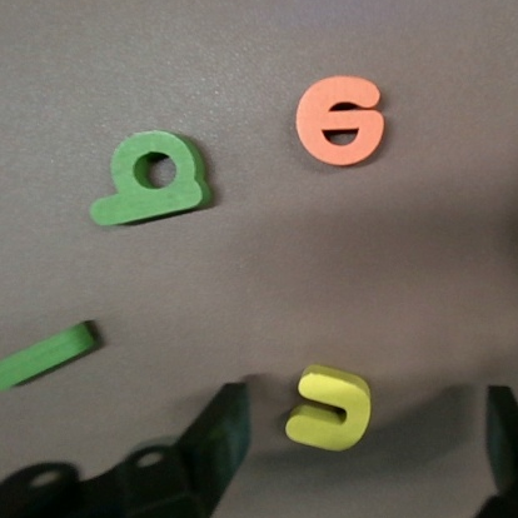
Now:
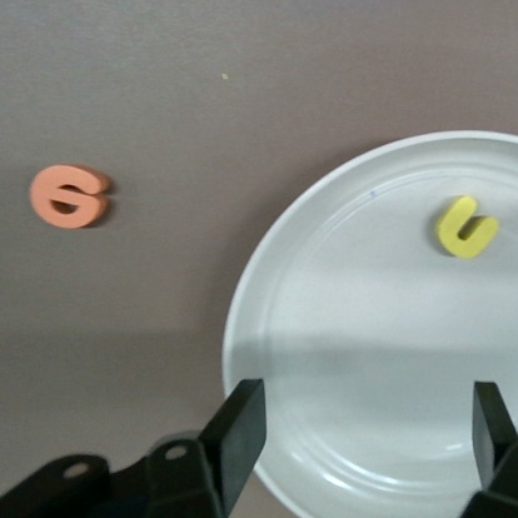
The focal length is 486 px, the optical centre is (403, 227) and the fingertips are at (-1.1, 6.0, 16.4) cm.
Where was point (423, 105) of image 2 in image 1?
out of view
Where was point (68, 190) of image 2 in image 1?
[341, 111]
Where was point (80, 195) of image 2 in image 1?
[357, 112]
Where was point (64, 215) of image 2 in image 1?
[344, 147]
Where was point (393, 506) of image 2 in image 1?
out of view
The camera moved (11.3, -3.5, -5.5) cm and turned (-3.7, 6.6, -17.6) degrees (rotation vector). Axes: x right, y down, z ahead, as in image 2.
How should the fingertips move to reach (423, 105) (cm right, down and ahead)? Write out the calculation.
In image 1: out of view, so can't triangulate
Depth by eye: about 21.1 cm
Right of the camera = (x - centre x) * depth / focal length = (423 - 403) * 21.1 / 486 = 0.9 cm
Down from the camera = (y - centre y) * depth / focal length = (105 - 227) * 21.1 / 486 = -5.3 cm
From the fingertips = (right, down, depth) - fingertips = (0.9, -5.3, 21.1) - (-1.1, 6.0, 16.4) = (2.0, -11.3, 4.7) cm
If I closed now, would that point be between the fingertips? no
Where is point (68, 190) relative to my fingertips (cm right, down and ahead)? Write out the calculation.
In image 1: (341, 111)
Lens distortion: small
With the camera's turn undone = (341, 111) rotated by (3.7, -6.6, 17.6) degrees = (327, 53)
Parallax in x = 327 - 68 = 259 px
Pixels from centre = 327 - 403 = -76 px
Depth = (focal length * move right - pixels from centre * move ahead) / parallax = (486 * 11.3 - (-76) * (-5.5)) / 259 = (5491.8 - 418) / 259 = 5073.8 / 259 = 19.6 cm
Right of the camera: about -13.7 cm
Down from the camera: about -1.5 cm
From the fingertips = (right, down, depth) - fingertips = (-13.7, -1.5, 19.6) - (-1.1, 6.0, 16.4) = (-12.6, -7.5, 3.2) cm
If I closed now, would that point be between the fingertips? no
